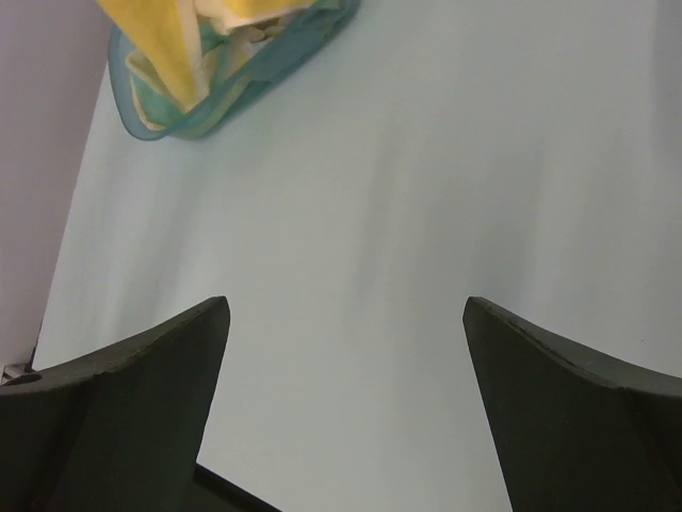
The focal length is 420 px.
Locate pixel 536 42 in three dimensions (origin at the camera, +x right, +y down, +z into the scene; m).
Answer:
(0.197, -0.201, 0.388)

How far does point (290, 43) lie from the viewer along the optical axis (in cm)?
46.5

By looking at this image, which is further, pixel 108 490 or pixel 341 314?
pixel 341 314

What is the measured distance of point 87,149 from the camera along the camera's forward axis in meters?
0.715

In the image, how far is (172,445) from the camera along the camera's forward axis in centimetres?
10.6

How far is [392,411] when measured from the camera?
392mm

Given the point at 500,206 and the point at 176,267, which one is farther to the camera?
the point at 176,267

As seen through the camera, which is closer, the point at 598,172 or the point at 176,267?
the point at 598,172

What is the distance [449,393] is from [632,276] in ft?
0.589

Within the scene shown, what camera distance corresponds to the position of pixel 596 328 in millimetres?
326

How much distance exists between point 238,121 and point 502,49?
12.96 inches

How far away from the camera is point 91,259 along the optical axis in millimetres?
663

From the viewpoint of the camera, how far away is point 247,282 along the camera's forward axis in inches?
19.66

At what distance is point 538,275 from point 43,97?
0.834 meters

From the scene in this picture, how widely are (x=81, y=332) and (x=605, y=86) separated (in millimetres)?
746

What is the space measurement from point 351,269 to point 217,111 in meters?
0.277

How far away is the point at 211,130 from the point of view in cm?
57.0

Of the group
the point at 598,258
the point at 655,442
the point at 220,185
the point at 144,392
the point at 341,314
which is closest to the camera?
the point at 655,442

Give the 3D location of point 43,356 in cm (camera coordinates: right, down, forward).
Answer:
(-47.8, 17.3, 68.7)

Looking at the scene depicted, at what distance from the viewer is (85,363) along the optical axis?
0.293 feet

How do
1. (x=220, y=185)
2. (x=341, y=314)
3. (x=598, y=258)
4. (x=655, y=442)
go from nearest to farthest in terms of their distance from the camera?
1. (x=655, y=442)
2. (x=598, y=258)
3. (x=341, y=314)
4. (x=220, y=185)

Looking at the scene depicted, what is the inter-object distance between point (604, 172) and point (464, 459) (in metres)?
0.275

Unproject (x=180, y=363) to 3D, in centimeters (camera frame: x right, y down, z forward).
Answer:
(-4.0, 2.9, 11.0)
